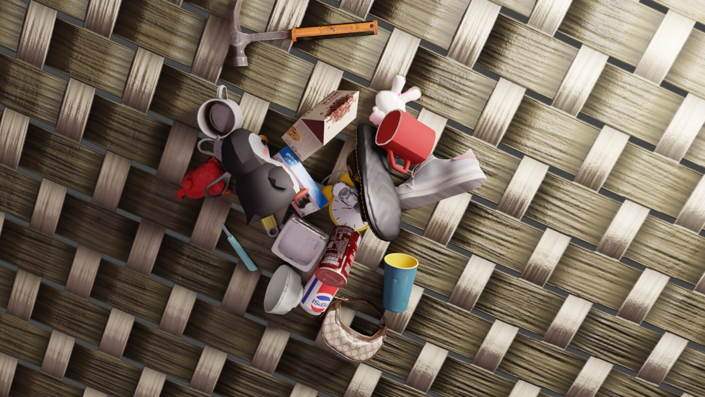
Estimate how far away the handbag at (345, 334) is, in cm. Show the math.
Edge pixels: (320, 329), (386, 329)
Real size parallel to the image plane ~ 16.1 cm
Size in the image = 386 - 320 = 66 px
Focal length ~ 510 px
Distance = focal length * real size / size in the image = 510 * 16.1 / 66 = 124.4 cm
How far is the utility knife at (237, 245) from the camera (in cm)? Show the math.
Edge pixels: (220, 224), (255, 271)
Real size parallel to the image plane ~ 13.8 cm
Size in the image = sqrt((255 - 220)**2 + (271 - 224)**2) = 59 px
Distance = focal length * real size / size in the image = 510 * 13.8 / 59 = 119.3 cm
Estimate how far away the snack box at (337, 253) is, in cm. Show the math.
Edge pixels: (347, 226), (327, 285)
Real size parallel to the image plane ~ 13.7 cm
Size in the image = sqrt((347 - 327)**2 + (285 - 226)**2) = 62 px
Distance = focal length * real size / size in the image = 510 * 13.7 / 62 = 112.7 cm
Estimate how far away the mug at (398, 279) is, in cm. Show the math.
Edge pixels: (401, 253), (399, 312)
Real size parallel to the image plane ~ 13.8 cm
Size in the image = sqrt((401 - 399)**2 + (312 - 253)**2) = 59 px
Distance = focal length * real size / size in the image = 510 * 13.8 / 59 = 119.3 cm
